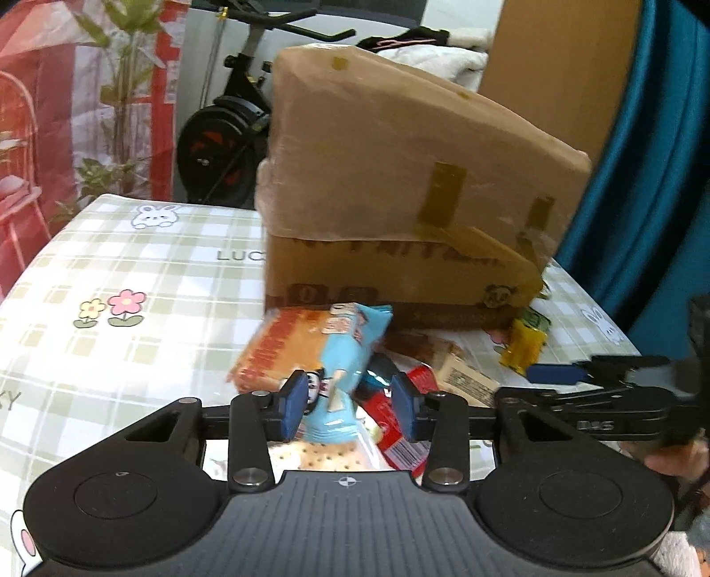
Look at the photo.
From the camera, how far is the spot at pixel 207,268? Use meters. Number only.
0.325
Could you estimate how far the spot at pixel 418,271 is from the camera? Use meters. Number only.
0.265
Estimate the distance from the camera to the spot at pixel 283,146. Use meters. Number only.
0.194
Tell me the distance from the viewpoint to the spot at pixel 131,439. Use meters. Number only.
0.068
